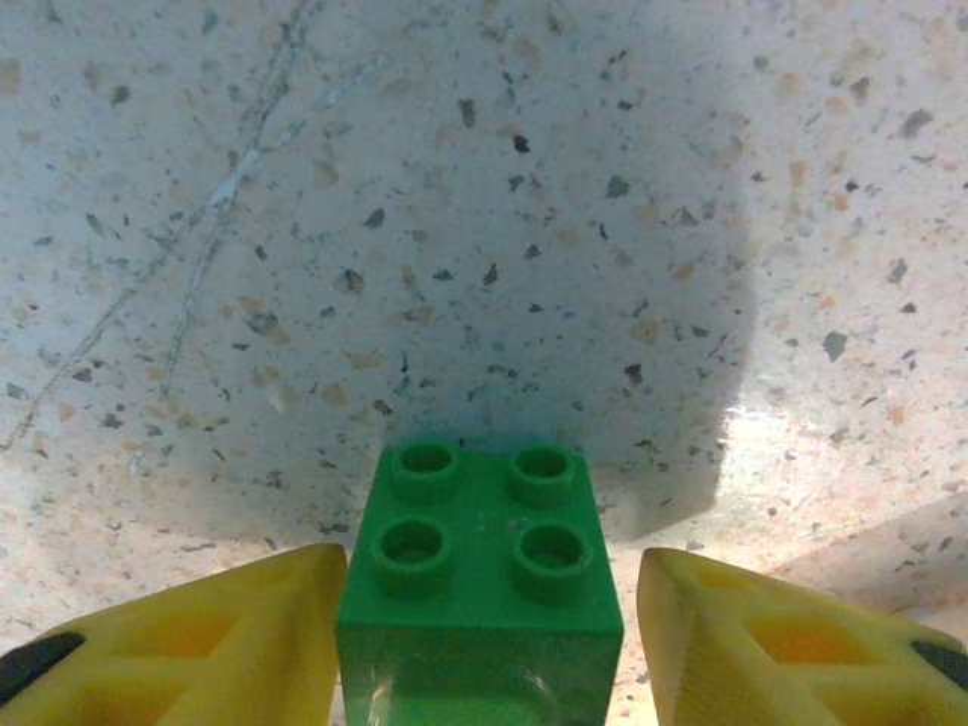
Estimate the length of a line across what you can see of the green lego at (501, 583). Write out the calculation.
Actual span ≈ 3.1 cm
Edges: (347, 583), (613, 583)
Apparent span = 613 - 347 = 266 px
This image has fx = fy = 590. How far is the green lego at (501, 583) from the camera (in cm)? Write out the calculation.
Distance from the camera = focal length * actual span / apparent span = 590 * 3.1 / 266 = 6.9 cm
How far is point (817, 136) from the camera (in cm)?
6.8
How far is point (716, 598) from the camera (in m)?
0.071
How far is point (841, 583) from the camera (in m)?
0.101
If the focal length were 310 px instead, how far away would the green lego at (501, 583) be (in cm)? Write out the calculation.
Distance from the camera = focal length * actual span / apparent span = 310 * 3.1 / 266 = 3.6 cm
